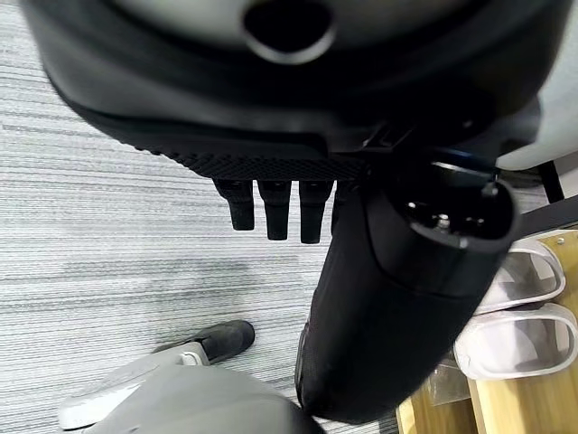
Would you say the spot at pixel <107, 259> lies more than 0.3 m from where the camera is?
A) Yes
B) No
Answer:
A
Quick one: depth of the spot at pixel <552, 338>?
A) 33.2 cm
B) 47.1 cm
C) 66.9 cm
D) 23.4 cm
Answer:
A
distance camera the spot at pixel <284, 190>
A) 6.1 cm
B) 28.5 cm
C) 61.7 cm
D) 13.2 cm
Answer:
D
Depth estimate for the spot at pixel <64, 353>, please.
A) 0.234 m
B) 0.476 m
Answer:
B
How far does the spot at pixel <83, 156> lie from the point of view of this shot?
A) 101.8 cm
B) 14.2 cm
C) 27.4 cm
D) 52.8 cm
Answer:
D
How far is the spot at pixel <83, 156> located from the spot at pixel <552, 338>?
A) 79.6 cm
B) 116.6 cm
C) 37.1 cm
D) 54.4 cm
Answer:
A
